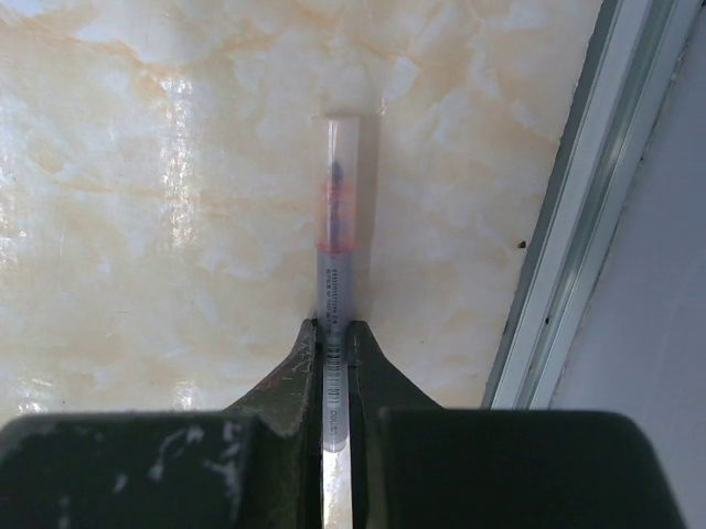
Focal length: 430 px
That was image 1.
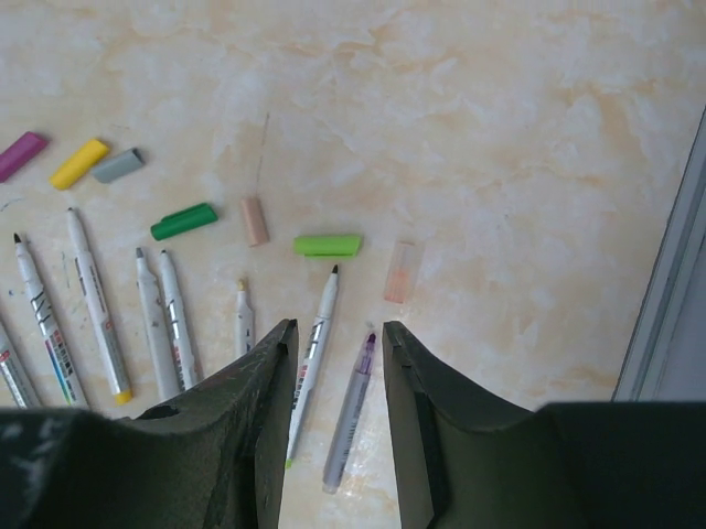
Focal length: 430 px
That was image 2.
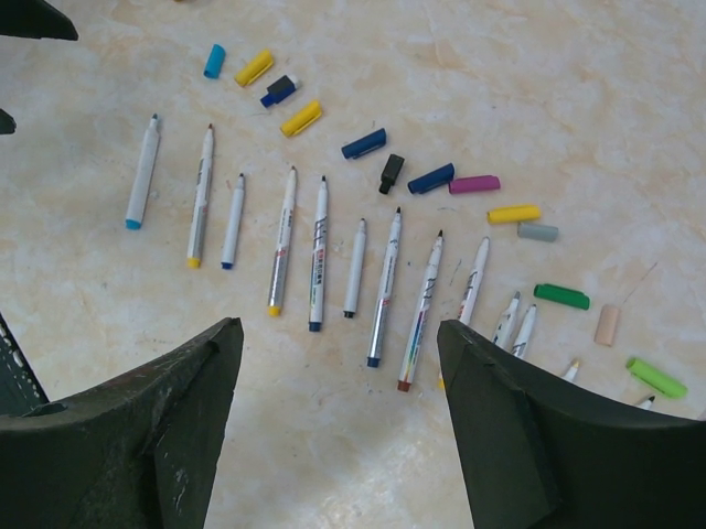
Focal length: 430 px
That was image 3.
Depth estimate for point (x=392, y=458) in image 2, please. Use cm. 28.5
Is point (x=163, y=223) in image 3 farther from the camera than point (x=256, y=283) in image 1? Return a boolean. True
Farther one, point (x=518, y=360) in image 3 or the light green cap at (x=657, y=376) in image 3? light green cap at (x=657, y=376) in image 3
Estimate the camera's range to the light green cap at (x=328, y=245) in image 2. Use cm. 27.5
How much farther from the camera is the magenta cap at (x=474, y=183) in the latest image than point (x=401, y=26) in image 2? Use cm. 8.3
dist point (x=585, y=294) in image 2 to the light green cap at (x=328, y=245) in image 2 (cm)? 17.4
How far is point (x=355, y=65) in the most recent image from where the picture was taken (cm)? 40.6
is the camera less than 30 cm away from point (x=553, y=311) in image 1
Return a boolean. True
